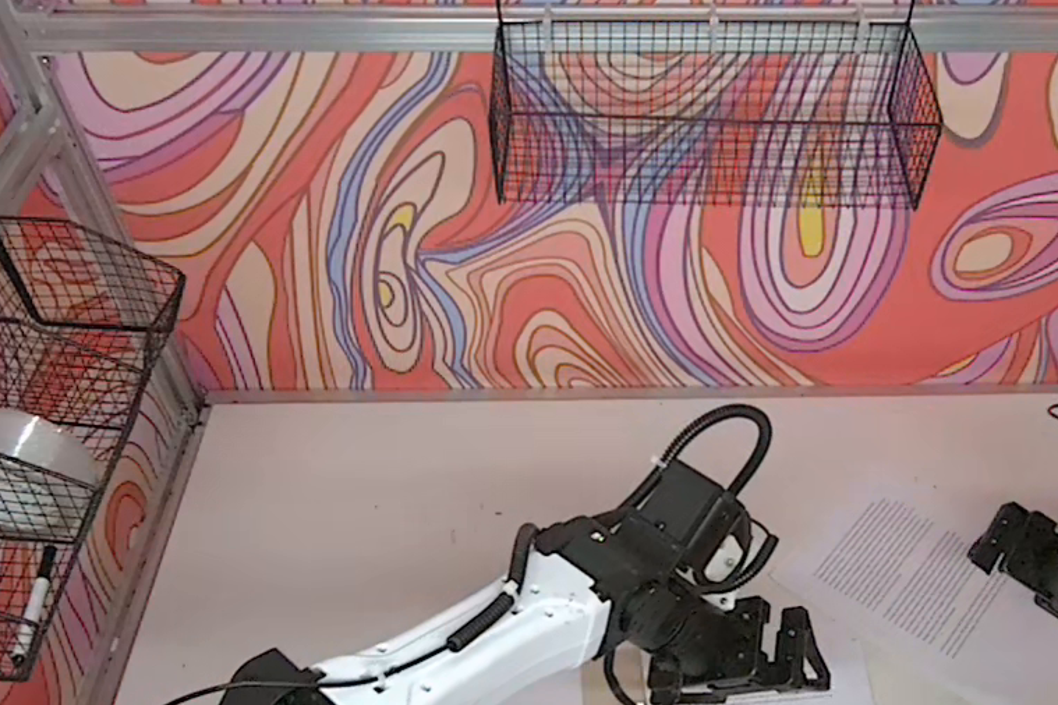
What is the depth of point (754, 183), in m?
1.085
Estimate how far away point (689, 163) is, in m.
1.059
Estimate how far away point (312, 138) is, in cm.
102.2
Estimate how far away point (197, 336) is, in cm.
120.3
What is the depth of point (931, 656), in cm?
101.8
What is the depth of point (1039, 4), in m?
0.936
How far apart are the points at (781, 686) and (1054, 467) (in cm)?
61.4
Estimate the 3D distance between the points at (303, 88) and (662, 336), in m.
0.472
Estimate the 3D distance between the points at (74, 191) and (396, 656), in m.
0.766
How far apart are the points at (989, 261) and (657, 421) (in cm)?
41.9
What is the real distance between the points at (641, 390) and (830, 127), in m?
0.388
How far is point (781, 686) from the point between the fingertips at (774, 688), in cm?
10.0
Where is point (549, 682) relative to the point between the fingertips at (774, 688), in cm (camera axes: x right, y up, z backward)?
-16.5, 5.1, 24.3
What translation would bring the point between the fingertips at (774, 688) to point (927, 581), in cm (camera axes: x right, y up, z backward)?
19.2, 6.9, -22.7
